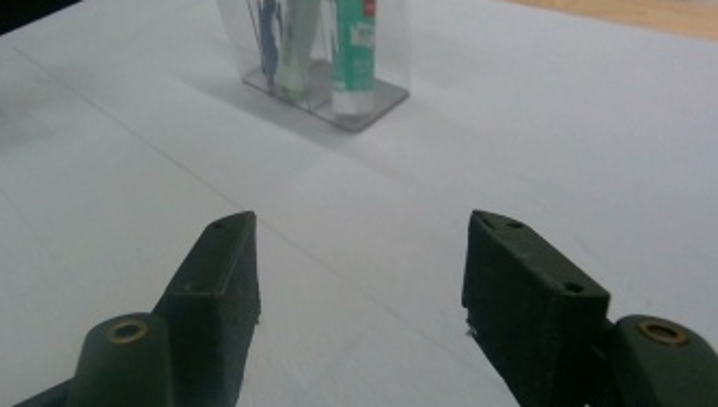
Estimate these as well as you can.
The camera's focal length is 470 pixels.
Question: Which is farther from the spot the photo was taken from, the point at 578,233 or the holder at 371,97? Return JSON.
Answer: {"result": "holder at 371,97"}

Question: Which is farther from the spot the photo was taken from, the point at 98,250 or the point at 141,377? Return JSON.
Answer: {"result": "point at 98,250"}

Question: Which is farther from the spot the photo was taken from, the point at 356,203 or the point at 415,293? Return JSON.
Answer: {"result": "point at 356,203"}

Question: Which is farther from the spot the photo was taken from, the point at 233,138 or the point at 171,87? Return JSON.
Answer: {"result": "point at 171,87"}

